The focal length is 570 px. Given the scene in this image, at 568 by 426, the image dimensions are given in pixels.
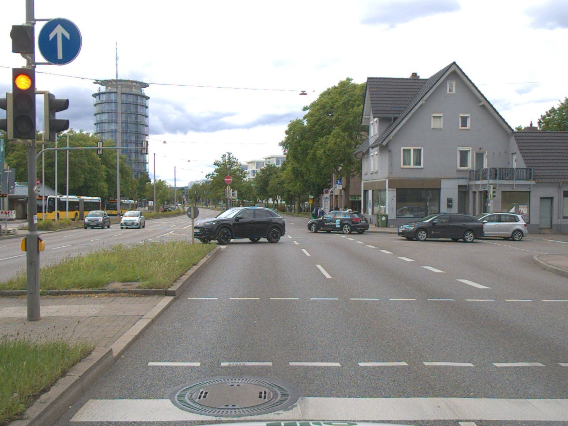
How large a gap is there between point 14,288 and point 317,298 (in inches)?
204

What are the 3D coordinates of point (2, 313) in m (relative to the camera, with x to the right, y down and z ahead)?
(-3.98, 1.36, 8.11)

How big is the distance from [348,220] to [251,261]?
2053cm

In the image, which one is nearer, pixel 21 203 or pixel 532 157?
pixel 532 157

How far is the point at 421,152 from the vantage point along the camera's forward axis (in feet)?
144

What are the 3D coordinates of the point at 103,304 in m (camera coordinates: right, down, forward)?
(-2.81, 1.35, 8.93)

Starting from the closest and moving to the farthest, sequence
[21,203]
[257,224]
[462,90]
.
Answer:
1. [257,224]
2. [462,90]
3. [21,203]

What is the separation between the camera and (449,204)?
4393cm

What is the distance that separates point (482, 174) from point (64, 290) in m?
36.8

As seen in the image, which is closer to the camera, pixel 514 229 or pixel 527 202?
pixel 514 229

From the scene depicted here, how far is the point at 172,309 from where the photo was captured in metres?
8.69

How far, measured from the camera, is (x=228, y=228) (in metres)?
24.7

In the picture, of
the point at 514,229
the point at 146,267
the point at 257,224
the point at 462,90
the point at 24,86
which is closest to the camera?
the point at 24,86

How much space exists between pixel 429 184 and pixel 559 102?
18.1 metres

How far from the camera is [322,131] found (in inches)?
2402

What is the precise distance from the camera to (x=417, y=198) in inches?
1999

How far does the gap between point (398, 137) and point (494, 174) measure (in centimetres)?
784

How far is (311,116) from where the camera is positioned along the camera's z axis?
61799 mm

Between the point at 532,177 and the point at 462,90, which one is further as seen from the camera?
the point at 462,90

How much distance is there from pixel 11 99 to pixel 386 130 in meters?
41.8

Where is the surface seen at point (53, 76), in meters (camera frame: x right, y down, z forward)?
(-3.04, -1.72, 7.55)

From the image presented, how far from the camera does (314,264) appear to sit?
15905mm

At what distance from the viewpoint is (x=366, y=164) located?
53.4 meters
